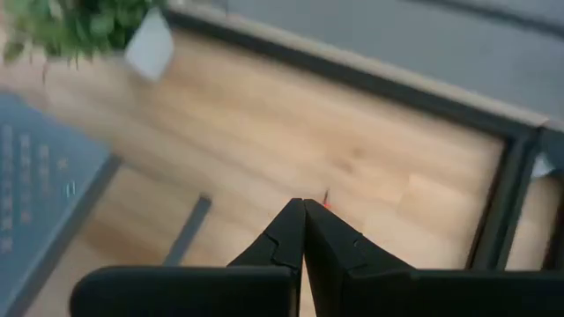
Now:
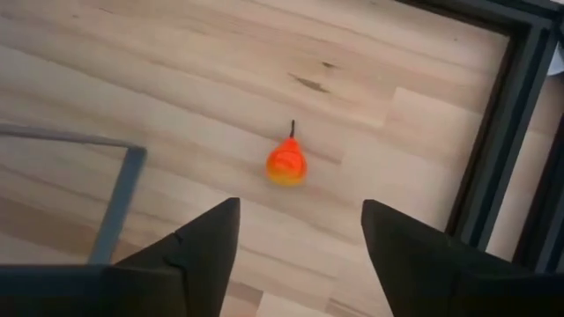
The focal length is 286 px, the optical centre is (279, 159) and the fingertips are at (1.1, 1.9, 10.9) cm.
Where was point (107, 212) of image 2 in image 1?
[175, 241]
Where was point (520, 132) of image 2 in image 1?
[514, 218]
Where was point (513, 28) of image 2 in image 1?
[504, 137]
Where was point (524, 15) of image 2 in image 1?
[509, 130]
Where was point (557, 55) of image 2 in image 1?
[541, 161]
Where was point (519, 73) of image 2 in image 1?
[510, 172]
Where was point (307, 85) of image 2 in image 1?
[340, 166]
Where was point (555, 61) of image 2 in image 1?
[539, 165]
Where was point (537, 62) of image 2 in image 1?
[522, 166]
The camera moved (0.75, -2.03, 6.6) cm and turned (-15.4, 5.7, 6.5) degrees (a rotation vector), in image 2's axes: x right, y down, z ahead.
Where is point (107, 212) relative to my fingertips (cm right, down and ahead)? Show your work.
Match in image 1: (175, 241)
Lens distortion: small
With the camera's turn undone = (175, 241) rotated by (15.4, -5.7, -6.5) degrees = (153, 176)
Shift in x = 153 - 107 = 46 px
Pixels from centre = 153 - 279 = -126 px
Depth = (focal length * move right - pixels from centre * move ahead) / shift = (286 * 0.75 - (-126) * 6.6) / 46 = (214.5 - (-831.6)) / 46 = 1046.1 / 46 = 22.7 cm
Right of the camera ~ -13.8 cm
Down from the camera ~ 4.3 cm
From the fingertips = (right, down, depth) - fingertips = (-13.8, 4.3, 22.7) - (1.1, 1.9, 10.9) = (-14.9, 2.4, 11.8) cm
If I closed now, would that point be between the fingertips? no
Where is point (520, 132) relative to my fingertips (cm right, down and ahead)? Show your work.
Match in image 1: (514, 218)
Lens distortion: small
With the camera's turn undone = (514, 218) rotated by (15.4, -5.7, -6.5) degrees = (469, 116)
Shift in x = 469 - 520 = -51 px
Pixels from centre = 469 - 279 = 190 px
Depth = (focal length * move right - pixels from centre * move ahead) / shift = (286 * 0.75 - 190 * 6.6) / (-51) = (214.5 - 1254) / (-51) = -1039.5 / (-51) = 20.4 cm
Right of the camera ~ 17.4 cm
Down from the camera ~ -2.0 cm
From the fingertips = (right, down, depth) - fingertips = (17.4, -2.0, 20.4) - (1.1, 1.9, 10.9) = (16.3, -3.9, 9.5) cm
If I closed now, would that point be between the fingertips? no
